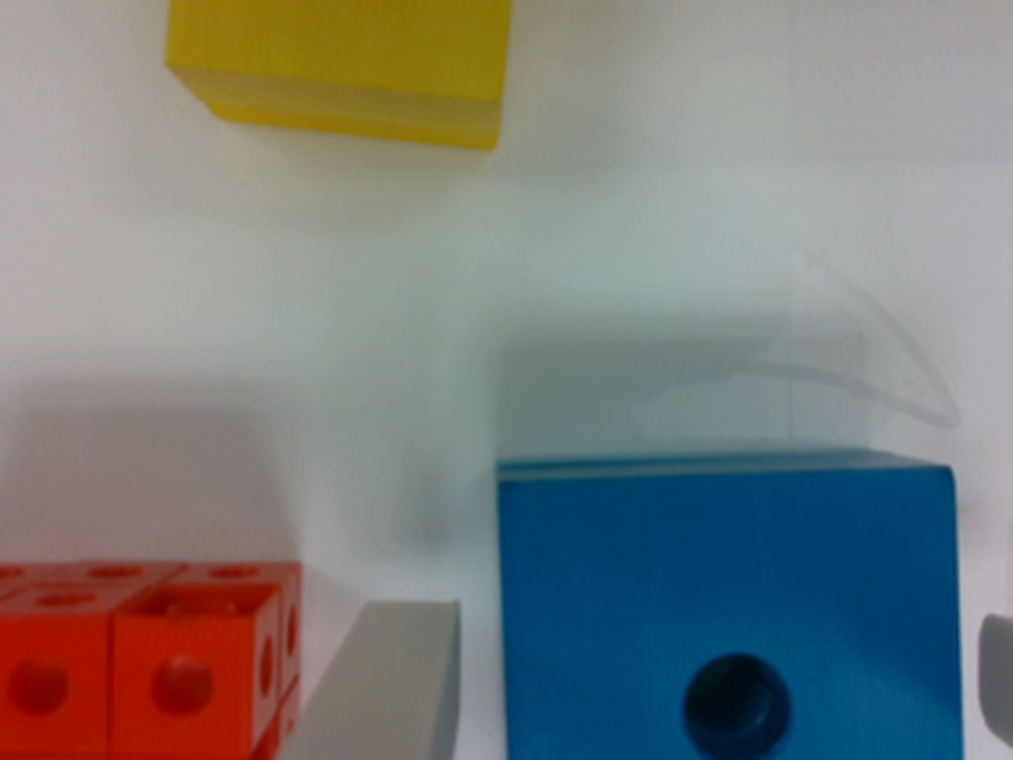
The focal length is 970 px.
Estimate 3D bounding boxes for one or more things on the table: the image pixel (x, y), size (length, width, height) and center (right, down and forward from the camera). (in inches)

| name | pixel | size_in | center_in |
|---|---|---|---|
| red cube block | [125, 574] | [0.7, 0.1, 0.6] | [-2.4, 1.2, 6.1] |

